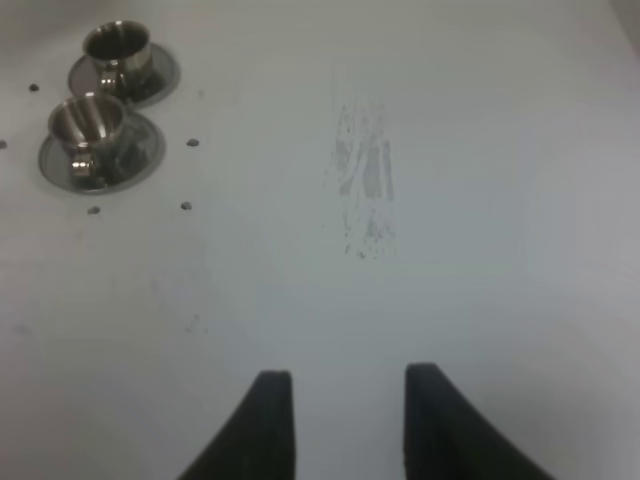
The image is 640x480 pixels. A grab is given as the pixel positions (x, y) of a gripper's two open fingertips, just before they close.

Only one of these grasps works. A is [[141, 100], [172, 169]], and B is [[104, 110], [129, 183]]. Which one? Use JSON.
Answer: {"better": "B", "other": "slips"}

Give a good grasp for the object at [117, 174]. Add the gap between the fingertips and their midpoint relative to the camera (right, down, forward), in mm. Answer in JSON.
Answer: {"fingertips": [[32, 149], [149, 143]], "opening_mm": 89, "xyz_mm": [-176, -76, 472]}

